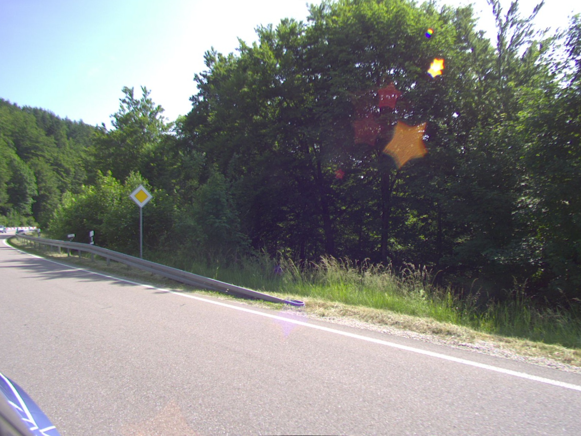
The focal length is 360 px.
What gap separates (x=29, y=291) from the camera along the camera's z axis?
28.3ft

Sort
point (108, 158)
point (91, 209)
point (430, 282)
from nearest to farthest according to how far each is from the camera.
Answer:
1. point (430, 282)
2. point (91, 209)
3. point (108, 158)

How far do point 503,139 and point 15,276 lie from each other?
1644cm

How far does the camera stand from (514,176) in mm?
12642

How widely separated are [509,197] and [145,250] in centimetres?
1603

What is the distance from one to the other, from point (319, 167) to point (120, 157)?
39.0 metres

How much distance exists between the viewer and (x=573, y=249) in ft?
32.8

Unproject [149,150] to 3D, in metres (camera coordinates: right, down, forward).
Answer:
(-19.75, -9.17, 51.82)

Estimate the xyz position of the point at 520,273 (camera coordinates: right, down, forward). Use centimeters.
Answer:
(826, 194, 1264)

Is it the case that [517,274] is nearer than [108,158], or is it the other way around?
[517,274]

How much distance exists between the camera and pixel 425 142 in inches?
623

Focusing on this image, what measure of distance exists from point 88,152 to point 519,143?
62596 mm

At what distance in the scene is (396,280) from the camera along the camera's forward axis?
55.6 feet

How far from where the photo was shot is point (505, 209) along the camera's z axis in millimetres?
11583

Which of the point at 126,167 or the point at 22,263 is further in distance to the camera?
the point at 126,167

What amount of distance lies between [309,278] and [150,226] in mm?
12363

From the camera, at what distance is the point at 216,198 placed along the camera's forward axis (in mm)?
14317

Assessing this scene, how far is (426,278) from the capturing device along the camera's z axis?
19.5 metres

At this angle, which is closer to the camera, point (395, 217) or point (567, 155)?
point (567, 155)

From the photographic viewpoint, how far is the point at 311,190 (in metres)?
21.1

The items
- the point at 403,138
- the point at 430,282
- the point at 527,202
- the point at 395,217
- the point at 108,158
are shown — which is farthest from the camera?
the point at 108,158

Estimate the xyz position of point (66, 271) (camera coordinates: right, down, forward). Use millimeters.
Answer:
(-7628, 1772, 12711)

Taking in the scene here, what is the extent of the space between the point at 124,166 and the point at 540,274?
53.2 metres
